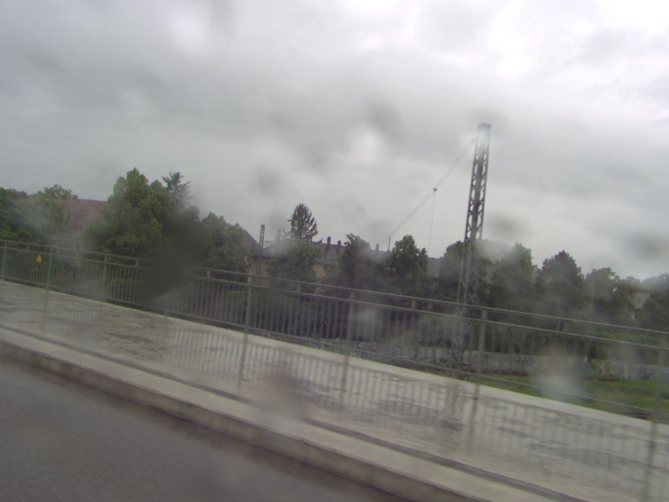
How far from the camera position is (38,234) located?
5769 centimetres

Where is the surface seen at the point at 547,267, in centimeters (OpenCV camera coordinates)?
(3237, 243, 8013)

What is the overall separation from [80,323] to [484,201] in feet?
46.8

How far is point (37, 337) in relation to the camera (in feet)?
24.9

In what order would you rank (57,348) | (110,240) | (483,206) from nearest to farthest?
(57,348) → (483,206) → (110,240)

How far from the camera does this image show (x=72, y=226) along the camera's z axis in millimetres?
77316

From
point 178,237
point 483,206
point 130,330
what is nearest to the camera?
point 130,330

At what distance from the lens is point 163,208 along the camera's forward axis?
70947 mm

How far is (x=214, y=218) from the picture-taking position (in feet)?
244

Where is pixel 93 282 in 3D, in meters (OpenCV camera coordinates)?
(-6.20, 0.80, 13.52)

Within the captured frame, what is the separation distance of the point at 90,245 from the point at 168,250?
388 inches

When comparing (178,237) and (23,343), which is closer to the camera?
(23,343)

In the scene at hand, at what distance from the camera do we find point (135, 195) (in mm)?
68727

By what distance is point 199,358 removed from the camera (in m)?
7.53

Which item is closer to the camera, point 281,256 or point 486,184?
point 486,184

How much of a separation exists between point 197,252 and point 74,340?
6818 cm

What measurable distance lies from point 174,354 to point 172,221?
218 feet

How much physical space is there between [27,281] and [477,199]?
14753 millimetres

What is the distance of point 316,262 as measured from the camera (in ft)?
258

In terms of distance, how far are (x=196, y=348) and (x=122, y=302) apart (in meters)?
5.36

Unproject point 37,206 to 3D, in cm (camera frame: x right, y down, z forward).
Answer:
(-3825, -540, 6804)

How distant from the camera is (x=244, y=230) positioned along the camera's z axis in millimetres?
77431

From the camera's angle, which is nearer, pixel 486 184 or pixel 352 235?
pixel 486 184
